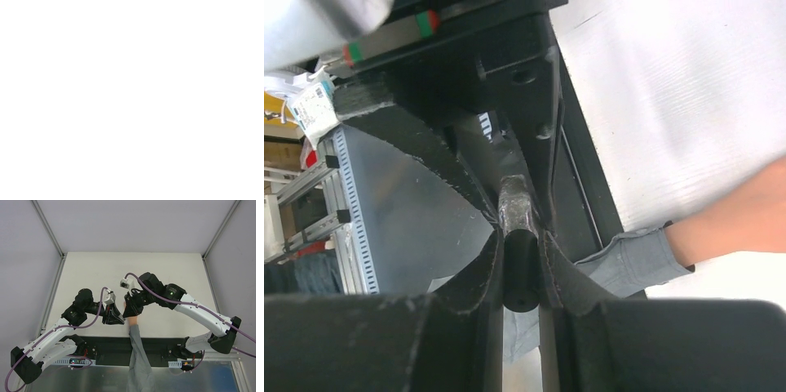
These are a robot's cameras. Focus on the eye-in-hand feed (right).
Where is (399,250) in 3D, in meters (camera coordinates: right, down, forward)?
(-0.239, 0.094, 0.598)

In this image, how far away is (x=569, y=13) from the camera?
41.9 centimetres

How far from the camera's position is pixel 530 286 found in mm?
121

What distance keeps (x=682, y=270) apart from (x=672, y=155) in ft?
0.428

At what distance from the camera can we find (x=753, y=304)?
3.3 cm

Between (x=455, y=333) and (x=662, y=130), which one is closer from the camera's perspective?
(x=455, y=333)

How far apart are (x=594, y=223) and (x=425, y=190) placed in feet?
1.007

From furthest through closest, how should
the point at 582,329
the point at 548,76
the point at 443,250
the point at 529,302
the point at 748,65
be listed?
the point at 443,250, the point at 748,65, the point at 529,302, the point at 548,76, the point at 582,329

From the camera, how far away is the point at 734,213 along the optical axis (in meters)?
0.298

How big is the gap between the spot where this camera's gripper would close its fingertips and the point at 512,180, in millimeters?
37

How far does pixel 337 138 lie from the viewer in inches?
27.19

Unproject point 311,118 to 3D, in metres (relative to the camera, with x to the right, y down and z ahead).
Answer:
(-0.430, -0.165, 0.633)

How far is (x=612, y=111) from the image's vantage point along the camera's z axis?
393mm

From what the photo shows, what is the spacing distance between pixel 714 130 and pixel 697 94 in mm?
43

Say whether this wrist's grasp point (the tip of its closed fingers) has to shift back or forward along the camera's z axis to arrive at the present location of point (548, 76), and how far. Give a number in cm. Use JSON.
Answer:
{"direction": "back", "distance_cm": 4.9}

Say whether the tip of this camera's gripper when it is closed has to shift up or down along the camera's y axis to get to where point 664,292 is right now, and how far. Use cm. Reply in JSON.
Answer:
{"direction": "down", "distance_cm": 9.0}

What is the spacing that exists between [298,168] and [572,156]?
2.569 m

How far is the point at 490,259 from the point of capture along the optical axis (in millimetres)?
105

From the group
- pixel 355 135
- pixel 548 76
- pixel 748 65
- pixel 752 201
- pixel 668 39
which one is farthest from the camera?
pixel 355 135

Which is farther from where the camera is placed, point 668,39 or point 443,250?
point 443,250

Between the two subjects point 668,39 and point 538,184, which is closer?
point 538,184

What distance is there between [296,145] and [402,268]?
2358mm

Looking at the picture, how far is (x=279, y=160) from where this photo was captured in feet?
7.335

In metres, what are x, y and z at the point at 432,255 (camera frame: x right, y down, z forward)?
(-0.163, 0.097, 0.553)

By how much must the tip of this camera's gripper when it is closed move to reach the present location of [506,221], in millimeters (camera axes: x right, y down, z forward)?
(-8, -7, 3)

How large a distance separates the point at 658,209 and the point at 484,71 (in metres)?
0.326

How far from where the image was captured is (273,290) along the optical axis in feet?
2.918
